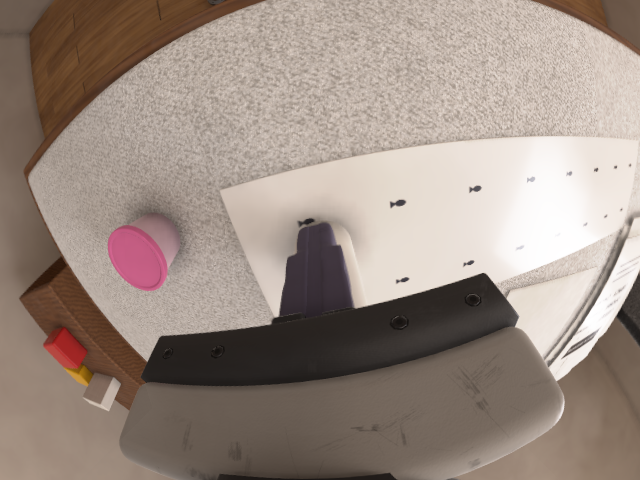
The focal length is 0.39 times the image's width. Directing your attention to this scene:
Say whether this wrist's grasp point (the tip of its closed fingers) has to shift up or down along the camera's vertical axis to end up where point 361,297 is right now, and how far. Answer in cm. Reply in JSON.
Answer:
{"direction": "down", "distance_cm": 4.8}

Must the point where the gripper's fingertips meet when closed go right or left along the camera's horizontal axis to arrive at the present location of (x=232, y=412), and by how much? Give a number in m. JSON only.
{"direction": "left", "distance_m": 0.018}

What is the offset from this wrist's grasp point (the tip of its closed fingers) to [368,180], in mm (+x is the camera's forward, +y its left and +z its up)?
(126, -57, 68)

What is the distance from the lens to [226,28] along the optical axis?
18.6cm

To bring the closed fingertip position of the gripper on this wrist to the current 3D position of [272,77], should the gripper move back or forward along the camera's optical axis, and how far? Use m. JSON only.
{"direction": "forward", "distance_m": 0.068}

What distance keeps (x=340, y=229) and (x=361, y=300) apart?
0.11 meters

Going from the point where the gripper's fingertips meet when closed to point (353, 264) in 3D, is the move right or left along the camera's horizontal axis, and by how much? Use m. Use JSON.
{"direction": "right", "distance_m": 0.034}

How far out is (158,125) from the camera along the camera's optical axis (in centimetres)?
23.5

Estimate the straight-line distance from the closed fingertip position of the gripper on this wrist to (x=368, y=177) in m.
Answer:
0.15

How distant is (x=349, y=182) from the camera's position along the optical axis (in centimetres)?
27.9

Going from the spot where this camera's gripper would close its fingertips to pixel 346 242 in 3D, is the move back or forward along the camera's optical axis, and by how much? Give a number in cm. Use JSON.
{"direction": "forward", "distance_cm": 11.6}

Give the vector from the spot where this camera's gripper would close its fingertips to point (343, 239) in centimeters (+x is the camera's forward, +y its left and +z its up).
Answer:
(11.7, -2.7, 0.0)

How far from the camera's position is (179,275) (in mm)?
345

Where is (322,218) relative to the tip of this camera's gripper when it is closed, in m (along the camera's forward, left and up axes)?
(0.148, -0.004, 0.025)

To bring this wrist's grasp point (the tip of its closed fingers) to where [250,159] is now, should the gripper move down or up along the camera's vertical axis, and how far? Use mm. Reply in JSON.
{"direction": "up", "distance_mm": 91}

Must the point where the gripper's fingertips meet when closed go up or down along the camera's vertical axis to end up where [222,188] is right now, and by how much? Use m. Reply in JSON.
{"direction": "up", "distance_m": 0.062}

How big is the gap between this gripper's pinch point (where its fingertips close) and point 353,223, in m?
0.16

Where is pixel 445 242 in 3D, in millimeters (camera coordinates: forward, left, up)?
(323, -179, -4)

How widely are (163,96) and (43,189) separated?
1.148 feet
